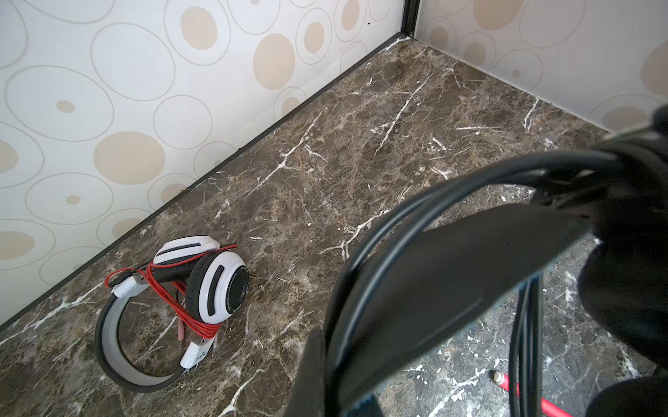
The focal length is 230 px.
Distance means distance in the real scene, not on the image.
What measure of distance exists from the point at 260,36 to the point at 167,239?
1.362 feet

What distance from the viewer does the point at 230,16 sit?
0.405 meters

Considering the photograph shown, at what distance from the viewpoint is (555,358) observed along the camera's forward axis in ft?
1.026

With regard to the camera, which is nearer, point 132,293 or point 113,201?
point 132,293

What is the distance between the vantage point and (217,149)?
1.762 ft

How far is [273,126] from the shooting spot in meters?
0.574

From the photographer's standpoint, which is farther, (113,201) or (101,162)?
(113,201)

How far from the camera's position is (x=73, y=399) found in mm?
361

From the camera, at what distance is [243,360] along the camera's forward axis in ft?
1.167

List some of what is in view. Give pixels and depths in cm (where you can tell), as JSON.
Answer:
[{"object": "white headphones", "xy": [202, 285], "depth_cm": 31.2}, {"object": "thin pink-red pen", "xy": [552, 409]}]

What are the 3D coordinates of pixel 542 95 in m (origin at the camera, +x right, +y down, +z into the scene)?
(0.505, -0.254, 0.558)

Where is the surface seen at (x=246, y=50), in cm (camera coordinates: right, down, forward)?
(-16.6, -28.7, 45.6)

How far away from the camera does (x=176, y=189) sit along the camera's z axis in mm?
524

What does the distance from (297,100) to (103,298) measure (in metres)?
0.557

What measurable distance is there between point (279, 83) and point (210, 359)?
1.729ft

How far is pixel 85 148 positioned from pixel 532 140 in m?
0.801

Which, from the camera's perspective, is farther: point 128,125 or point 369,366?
point 128,125

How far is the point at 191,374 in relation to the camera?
14.04 inches
